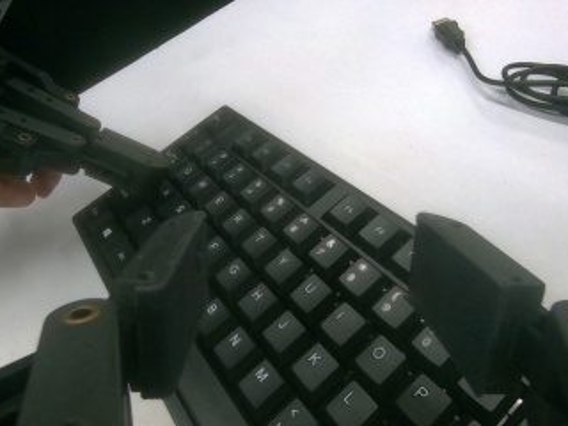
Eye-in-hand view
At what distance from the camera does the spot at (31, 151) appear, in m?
0.172 m
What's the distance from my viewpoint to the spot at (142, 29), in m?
0.456 m
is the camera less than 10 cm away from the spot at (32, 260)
no
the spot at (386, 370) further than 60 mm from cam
yes
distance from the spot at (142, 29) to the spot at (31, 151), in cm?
34.7 cm
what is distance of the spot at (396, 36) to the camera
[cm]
31.0 cm
